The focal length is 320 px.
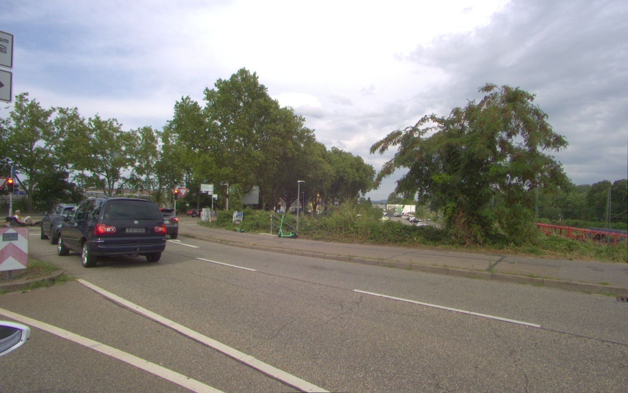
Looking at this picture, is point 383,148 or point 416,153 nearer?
point 416,153

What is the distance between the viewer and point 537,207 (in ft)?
36.3

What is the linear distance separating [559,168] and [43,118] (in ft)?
196

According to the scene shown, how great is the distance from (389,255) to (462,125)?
5.65 m

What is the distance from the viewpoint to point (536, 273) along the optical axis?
7558 millimetres

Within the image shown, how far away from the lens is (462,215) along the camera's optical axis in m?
11.8

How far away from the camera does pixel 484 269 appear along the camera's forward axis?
26.9ft

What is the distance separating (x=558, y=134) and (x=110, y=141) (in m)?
57.6

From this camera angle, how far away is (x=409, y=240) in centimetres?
1344

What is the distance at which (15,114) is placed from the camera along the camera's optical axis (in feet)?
141

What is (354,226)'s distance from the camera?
15638 mm

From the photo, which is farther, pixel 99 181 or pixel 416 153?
pixel 99 181

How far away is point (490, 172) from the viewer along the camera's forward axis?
36.0ft

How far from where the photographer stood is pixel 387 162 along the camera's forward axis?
12770 millimetres

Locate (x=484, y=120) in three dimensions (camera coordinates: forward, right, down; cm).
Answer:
(848, 449, -208)

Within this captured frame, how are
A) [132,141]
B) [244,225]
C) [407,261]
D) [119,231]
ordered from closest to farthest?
1. [119,231]
2. [407,261]
3. [244,225]
4. [132,141]

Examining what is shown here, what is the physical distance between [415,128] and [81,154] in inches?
1871

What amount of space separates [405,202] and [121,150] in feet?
169

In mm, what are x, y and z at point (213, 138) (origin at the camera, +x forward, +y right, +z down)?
(42093, -13260, -8044)

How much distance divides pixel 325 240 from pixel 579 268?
926 cm

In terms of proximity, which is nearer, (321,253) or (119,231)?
(119,231)

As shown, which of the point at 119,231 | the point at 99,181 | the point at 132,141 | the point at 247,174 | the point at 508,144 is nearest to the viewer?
the point at 119,231

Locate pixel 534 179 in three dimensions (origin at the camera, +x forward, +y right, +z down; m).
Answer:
(10.46, 7.16, -0.71)
